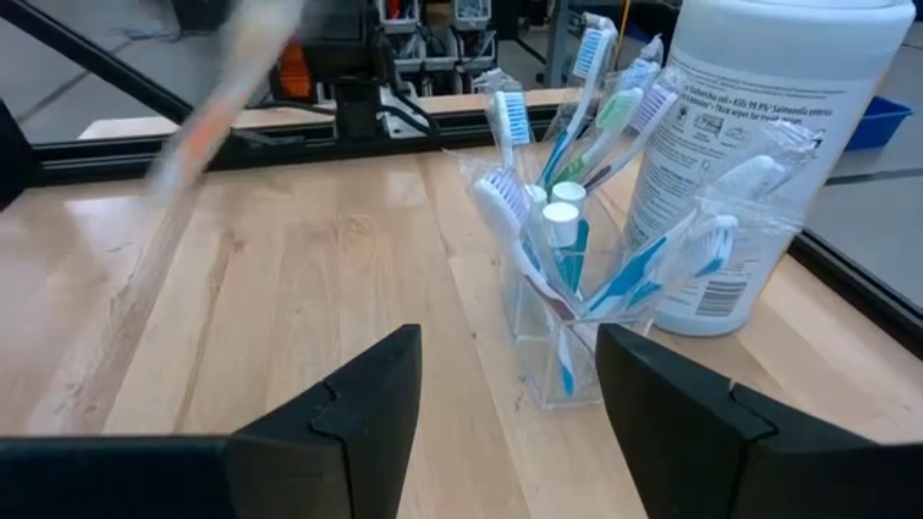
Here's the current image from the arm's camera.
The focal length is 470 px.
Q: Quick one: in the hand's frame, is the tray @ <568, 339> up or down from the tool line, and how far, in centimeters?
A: Down: 7.5 centimeters
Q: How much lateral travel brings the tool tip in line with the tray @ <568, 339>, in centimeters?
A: Right: 4.7 centimeters
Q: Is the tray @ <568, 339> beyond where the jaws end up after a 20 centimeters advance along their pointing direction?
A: No
